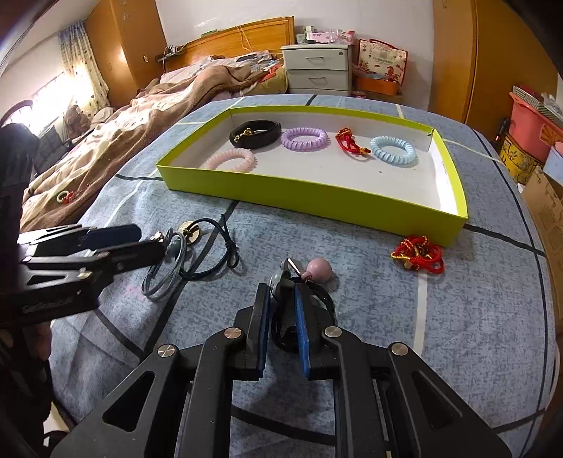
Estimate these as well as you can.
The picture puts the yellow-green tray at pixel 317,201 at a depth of 14.5 cm.
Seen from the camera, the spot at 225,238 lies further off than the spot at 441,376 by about 7.5 cm.
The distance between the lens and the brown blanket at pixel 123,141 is 54.2 cm.
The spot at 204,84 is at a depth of 66.2 cm.
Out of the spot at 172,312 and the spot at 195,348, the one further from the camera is the spot at 172,312.
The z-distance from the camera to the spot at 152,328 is 11.6 cm.
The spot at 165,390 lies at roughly 4.5 cm from the camera.
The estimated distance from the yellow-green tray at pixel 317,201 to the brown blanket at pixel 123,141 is 74.8 cm.
